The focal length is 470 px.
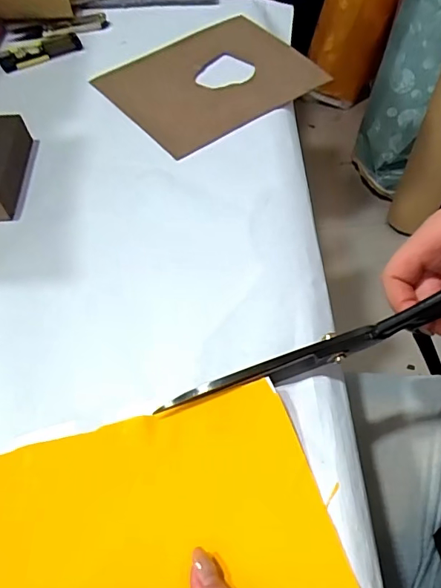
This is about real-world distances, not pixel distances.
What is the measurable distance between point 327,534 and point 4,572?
0.178 meters

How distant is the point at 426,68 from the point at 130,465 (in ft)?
4.025

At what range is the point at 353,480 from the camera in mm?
265

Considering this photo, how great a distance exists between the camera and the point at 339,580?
0.228m

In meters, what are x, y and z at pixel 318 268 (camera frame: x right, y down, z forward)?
(0.079, -0.019, 0.372)

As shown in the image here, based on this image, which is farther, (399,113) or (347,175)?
(347,175)

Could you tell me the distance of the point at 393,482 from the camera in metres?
0.375

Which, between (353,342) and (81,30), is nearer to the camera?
(353,342)

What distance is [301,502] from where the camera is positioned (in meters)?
0.256

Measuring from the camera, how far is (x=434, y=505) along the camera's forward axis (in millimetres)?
360

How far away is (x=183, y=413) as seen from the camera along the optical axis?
0.291 metres

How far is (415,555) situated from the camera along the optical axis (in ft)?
1.164

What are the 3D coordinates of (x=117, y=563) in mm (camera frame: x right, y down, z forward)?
(-57, 150, 248)

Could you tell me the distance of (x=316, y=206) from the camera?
5.350ft

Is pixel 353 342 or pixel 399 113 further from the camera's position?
pixel 399 113

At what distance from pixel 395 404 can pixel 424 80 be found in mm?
1044

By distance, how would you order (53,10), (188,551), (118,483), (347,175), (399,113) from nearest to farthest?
(188,551), (118,483), (53,10), (399,113), (347,175)

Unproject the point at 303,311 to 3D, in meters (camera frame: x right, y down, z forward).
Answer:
(0.062, 0.014, 0.342)

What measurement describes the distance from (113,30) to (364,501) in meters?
0.549

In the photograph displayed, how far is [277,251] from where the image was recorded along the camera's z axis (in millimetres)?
375

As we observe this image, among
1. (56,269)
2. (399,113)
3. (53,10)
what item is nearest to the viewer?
(56,269)

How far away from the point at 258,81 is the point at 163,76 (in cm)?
9.4

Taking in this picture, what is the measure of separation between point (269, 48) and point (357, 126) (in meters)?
1.137
